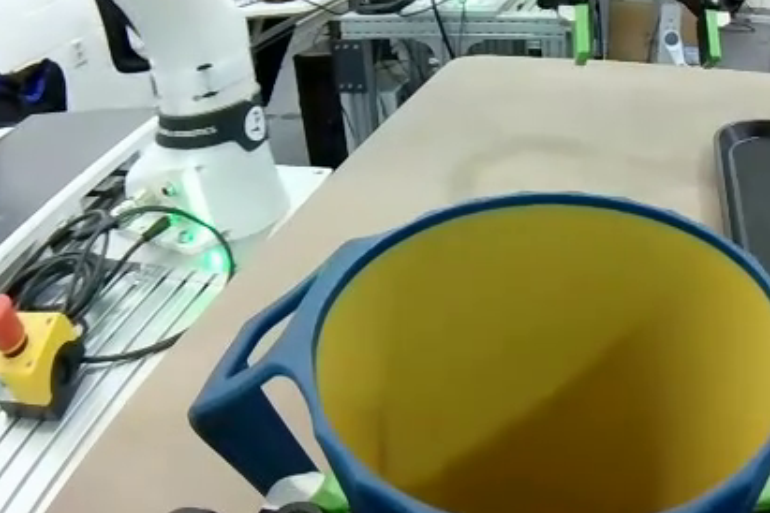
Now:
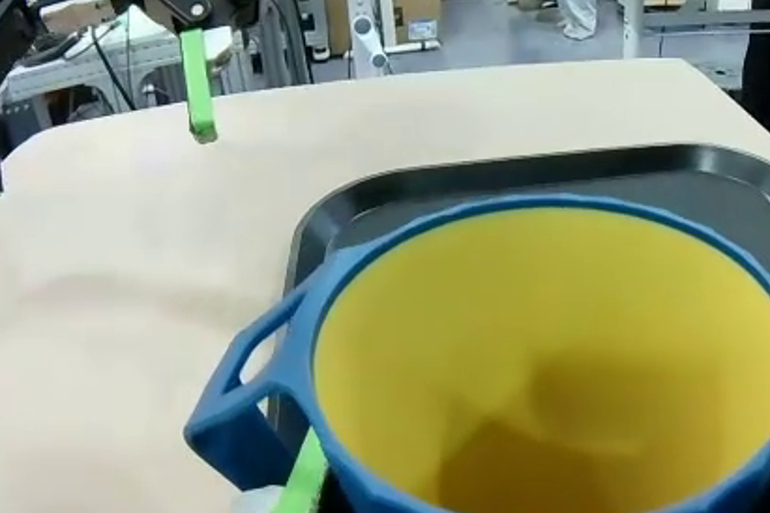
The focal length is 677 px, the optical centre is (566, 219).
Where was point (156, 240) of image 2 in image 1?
[607, 131]
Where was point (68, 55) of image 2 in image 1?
[404, 12]
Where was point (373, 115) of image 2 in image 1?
[736, 91]
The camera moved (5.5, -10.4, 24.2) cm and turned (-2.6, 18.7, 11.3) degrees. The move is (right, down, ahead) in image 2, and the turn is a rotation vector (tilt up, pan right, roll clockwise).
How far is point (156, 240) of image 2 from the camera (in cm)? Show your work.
Match in image 1: (607, 131)
Lens distortion: too large to triangulate
Depth ≈ 33.0 cm
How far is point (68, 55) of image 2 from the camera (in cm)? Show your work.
Match in image 1: (404, 12)
Lens distortion: too large to triangulate
Depth ≈ 115.4 cm
